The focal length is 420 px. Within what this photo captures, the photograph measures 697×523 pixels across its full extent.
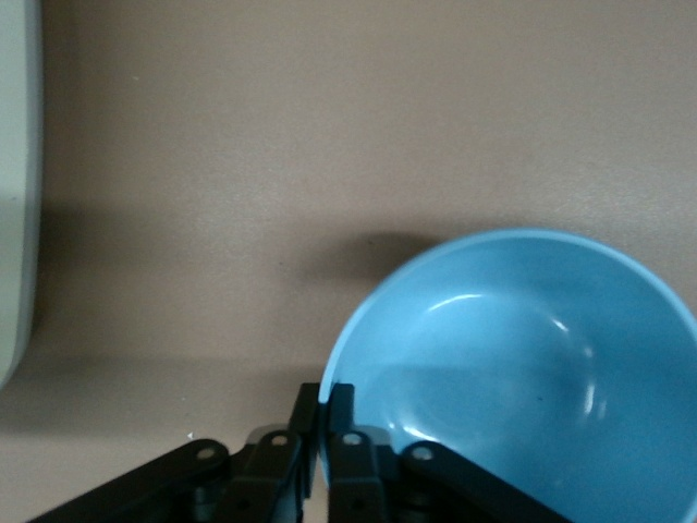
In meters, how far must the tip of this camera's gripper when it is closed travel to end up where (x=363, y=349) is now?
0.034

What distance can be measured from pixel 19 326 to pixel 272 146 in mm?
124

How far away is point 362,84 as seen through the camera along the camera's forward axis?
0.184 meters

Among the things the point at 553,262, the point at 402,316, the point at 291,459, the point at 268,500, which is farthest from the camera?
the point at 402,316

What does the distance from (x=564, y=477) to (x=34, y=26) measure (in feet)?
0.907

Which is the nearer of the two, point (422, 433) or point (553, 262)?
point (553, 262)

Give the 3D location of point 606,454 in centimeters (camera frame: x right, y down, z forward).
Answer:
(10.4, 7.7, 17.1)

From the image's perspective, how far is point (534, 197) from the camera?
18.8cm

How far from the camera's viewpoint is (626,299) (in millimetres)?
157

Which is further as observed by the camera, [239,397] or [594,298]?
[239,397]

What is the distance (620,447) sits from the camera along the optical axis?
0.168 metres

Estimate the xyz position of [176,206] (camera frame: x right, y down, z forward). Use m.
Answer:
(-0.078, -0.027, 0.188)

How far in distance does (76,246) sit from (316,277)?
10.9 cm

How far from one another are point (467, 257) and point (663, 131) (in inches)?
4.36

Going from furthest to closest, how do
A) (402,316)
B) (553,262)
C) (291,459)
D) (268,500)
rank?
(402,316) > (553,262) > (291,459) > (268,500)

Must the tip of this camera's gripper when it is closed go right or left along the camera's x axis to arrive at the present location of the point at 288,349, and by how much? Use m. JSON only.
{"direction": "left", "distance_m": 0.019}

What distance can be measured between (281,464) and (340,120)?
5.46 inches

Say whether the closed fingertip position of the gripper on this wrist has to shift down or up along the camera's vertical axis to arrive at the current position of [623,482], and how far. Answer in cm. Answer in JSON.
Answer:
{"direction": "down", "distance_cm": 2.2}

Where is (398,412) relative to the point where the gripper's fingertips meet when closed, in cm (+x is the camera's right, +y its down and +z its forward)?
(3.1, 0.3, 2.5)

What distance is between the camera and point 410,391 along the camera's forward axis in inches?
7.43

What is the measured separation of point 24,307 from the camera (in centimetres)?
16.4

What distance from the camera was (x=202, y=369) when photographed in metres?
0.196

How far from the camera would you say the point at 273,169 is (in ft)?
0.613

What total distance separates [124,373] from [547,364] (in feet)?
0.632

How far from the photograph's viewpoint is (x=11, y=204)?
152 mm

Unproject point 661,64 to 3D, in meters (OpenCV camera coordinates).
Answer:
(0.135, -0.088, 0.183)

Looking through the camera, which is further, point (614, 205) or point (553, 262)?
point (614, 205)
